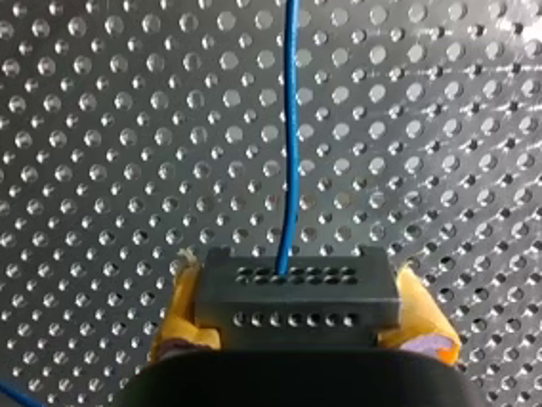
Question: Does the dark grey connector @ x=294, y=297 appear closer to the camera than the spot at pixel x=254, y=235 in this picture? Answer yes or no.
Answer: Yes

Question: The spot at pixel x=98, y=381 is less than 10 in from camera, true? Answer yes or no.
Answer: No

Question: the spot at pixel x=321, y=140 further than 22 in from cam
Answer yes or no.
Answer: No

